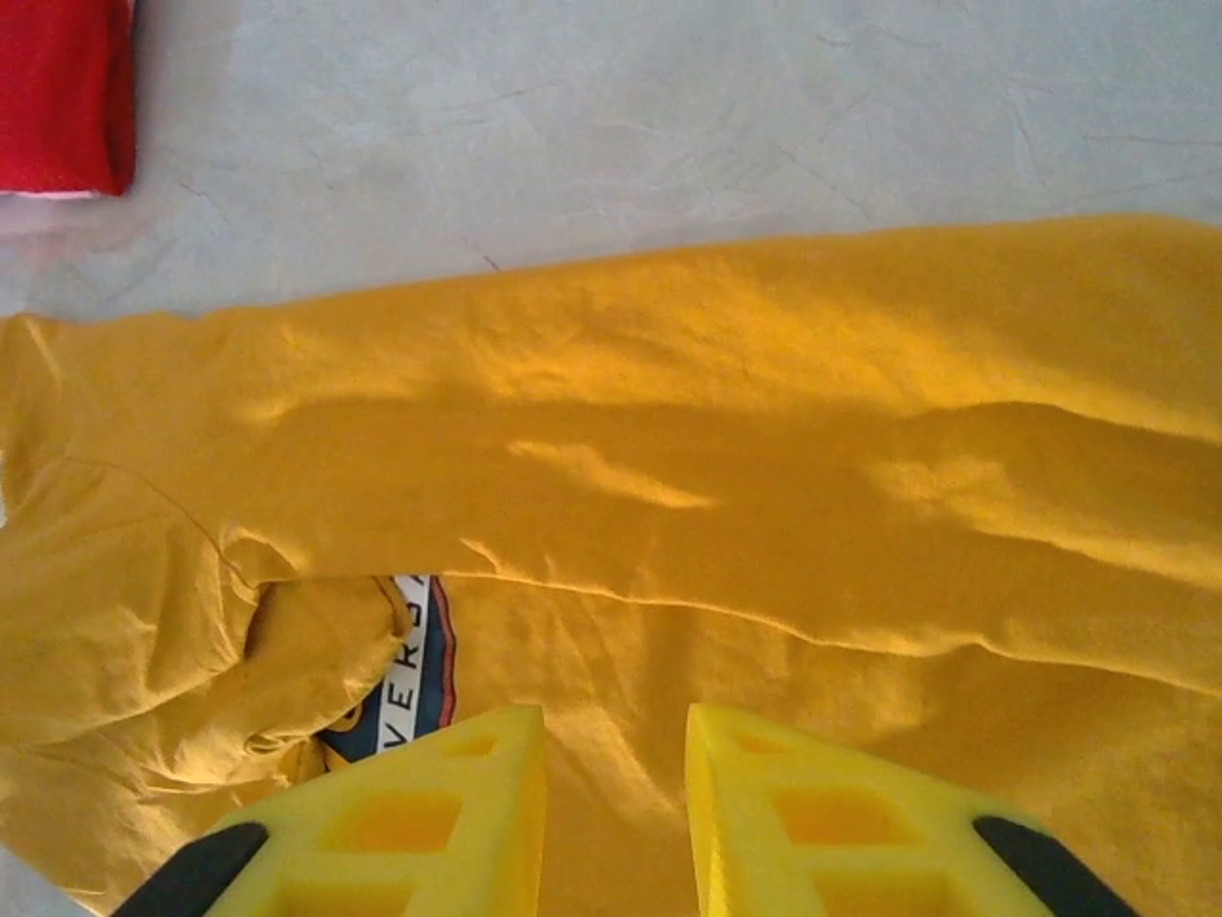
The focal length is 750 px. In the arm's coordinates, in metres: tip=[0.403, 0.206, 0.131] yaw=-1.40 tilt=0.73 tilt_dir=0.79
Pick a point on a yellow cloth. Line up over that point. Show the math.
Yellow cloth: at (764, 480)
Where the gripper would land: (811, 643)
Gap right in the image ≈ -0.011 m
Gap up in the image ≈ 0.041 m
Image right, in the arm's axes = (cos(yaw), sin(yaw)) = (cos(-1.40), sin(-1.40)) = (0.170, -0.985)
Image up, in the arm's axes = (-sin(yaw), cos(yaw)) = (0.985, 0.170)
Move = gap right × image right + gap up × image up = -0.011 × (0.170, -0.985) + 0.041 × (0.985, 0.170) = (0.039, 0.018) m
Target = tip + move = (0.403, 0.206) + (0.039, 0.018) = (0.442, 0.224) m
Distance to move = √(0.039² + 0.018²) = 0.043 m
Lined up to begin with (within 0.02 m)? 0.043 ≥ 0.02, so no
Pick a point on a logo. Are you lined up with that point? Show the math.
Logo: at (401, 694)
Where the gripper would land: (811, 643)
Gap right in the image ≈ -0.141 m
Gap up in the image ≈ -0.024 m
Image right, in the arm's axes = (cos(yaw), sin(yaw)) = (cos(-1.40), sin(-1.40)) = (0.170, -0.985)
Image up, in the arm's axes = (-sin(yaw), cos(yaw)) = (0.985, 0.170)
Move = gap right × image right + gap up × image up = -0.141 × (0.170, -0.985) + (-0.024) × (0.985, 0.170) = (-0.048, 0.135) m
Target = tip + move = (0.403, 0.206) + (-0.048, 0.135) = (0.355, 0.341) m
Distance to move = √((-0.048)² + 0.135²) = 0.143 m
Lined up (within 0.02 m)? 0.143 ≥ 0.02, so no
